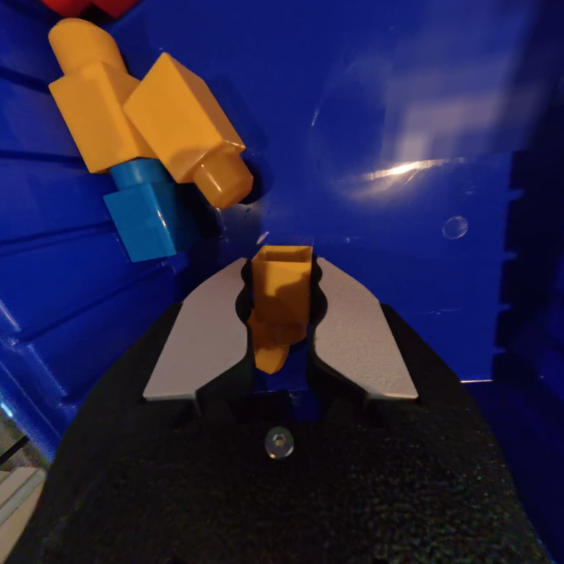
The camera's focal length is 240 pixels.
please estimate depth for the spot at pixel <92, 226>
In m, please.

The spot at pixel <92, 226> sits 0.123 m from the camera.

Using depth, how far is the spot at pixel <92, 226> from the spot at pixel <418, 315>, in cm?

Measured in 3D, the distance from the spot at pixel <92, 226> to the spot at pixel <418, 315> is 19.7 cm.

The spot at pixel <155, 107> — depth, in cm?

The spot at pixel <155, 107> appears at a camera distance of 10.3 cm.

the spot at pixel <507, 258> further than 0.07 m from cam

yes

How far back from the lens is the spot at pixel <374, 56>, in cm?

The estimated depth of the spot at pixel <374, 56> from the camera is 11.0 cm.

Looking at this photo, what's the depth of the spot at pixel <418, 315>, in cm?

Looking through the camera, the spot at pixel <418, 315> is about 15.6 cm away.

